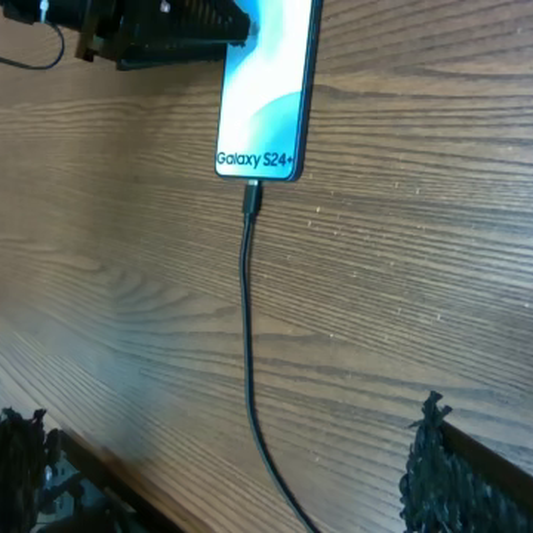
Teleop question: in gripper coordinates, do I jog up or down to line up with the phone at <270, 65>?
Up.
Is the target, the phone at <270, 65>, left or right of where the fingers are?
Right.
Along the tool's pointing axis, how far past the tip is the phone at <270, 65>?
27.7 centimetres.
